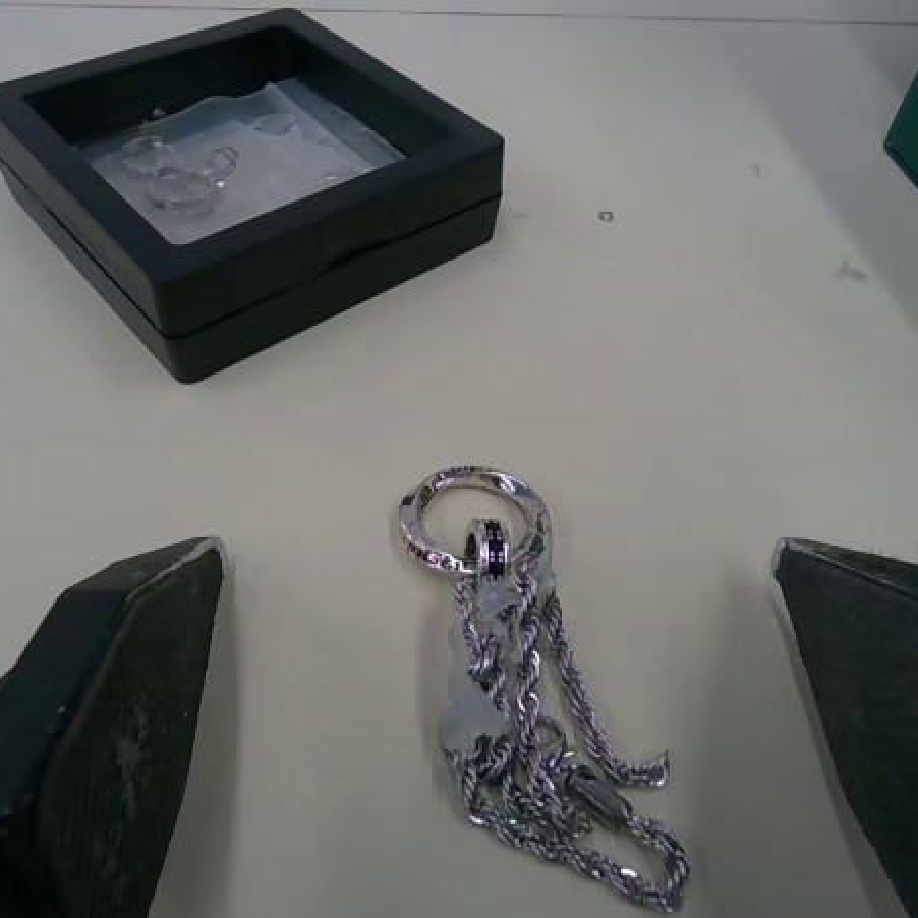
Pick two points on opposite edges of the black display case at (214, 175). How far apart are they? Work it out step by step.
Real span ≈ 7.2 cm
Edge pixels: (61, 249), (410, 81)
Span in the image = √((410 − 61)² + (249 − 81)²) = 387 px
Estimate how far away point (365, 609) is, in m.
0.10
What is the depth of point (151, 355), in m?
0.13
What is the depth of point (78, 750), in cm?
6.0
